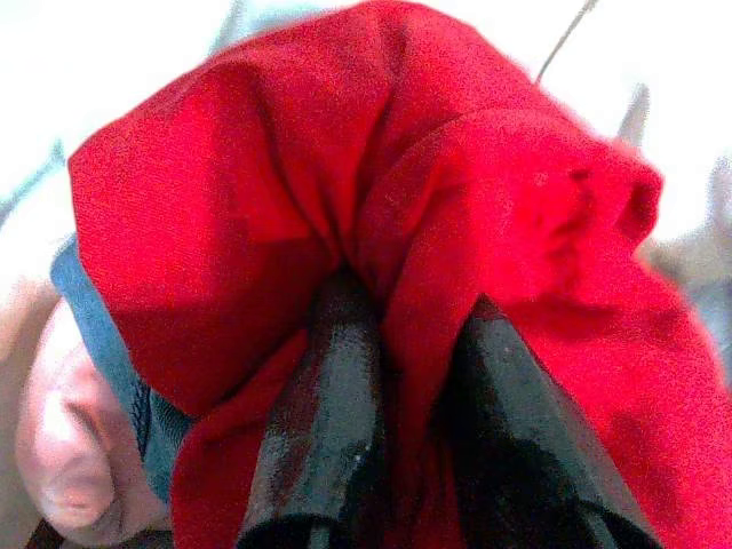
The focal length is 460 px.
I want to know how far the spot at 519,160 is from the camera. No need to be exact.

77 millimeters.

need distance the spot at 630,101 to the spot at 451,273
No need to be exact.

170 millimeters.

Need depth of the spot at 122,178 from the camera. No need to be exact.

87 millimeters.

What's the z-distance of the spot at 630,101 from the camera? No need to be exact.

190 millimeters.

Measure the spot at 422,345 to the spot at 272,168, straight line. No need to be exact.

47 millimeters.

Tell me the distance from the viewpoint to the spot at 451,273. No need to be exact.

67 millimeters.

